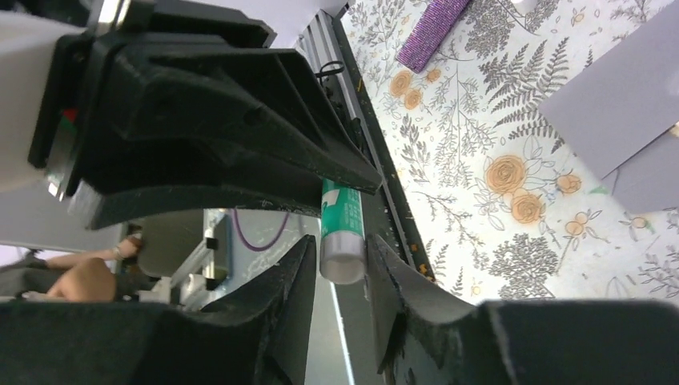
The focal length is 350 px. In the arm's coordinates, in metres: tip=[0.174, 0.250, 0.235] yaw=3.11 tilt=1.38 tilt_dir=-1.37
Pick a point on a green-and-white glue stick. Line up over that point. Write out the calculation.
Green-and-white glue stick: pixel (343, 241)
Going straight down, the gripper lands at: (550, 287)
Offset right in the image ≈ 0.007 m (measured in the arm's xy plane; from this camera angle, the point appears left of the landing spot)
Offset up in the image ≈ -0.004 m
Image right, in the arm's axes = (cos(yaw), sin(yaw)) = (cos(3.11), sin(3.11)) = (-1.000, 0.032)
Image up, in the arm's axes = (-sin(yaw), cos(yaw)) = (-0.032, -1.000)
Move = offset right · image right + offset up · image up = 0.007 · (-1.000, 0.032) + (-0.004) · (-0.032, -1.000) = (-0.007, 0.004) m
New position = tip + move = (0.174, 0.250) + (-0.007, 0.004) = (0.167, 0.254) m
Distance to move = √((-0.007)² + 0.004²) = 0.008 m
Lined up already (within 0.02 m)? 0.008 < 0.02, so yes
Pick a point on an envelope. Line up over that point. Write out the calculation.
Envelope: pixel (612, 112)
Going straight down, the gripper lands at: (550, 287)
Offset right in the image ≈ 0.078 m
Offset up in the image ≈ 0.132 m
Image right, in the arm's axes = (cos(yaw), sin(yaw)) = (cos(3.11), sin(3.11)) = (-1.000, 0.032)
Image up, in the arm's axes = (-sin(yaw), cos(yaw)) = (-0.032, -1.000)
Move = offset right · image right + offset up · image up = 0.078 · (-1.000, 0.032) + 0.132 · (-0.032, -1.000) = (-0.082, -0.130) m
New position = tip + move = (0.174, 0.250) + (-0.082, -0.130) = (0.092, 0.120) m
Distance to move = √((-0.082)² + (-0.130)²) = 0.154 m
Lined up already (within 0.02 m)? 0.154 ≥ 0.02, so no
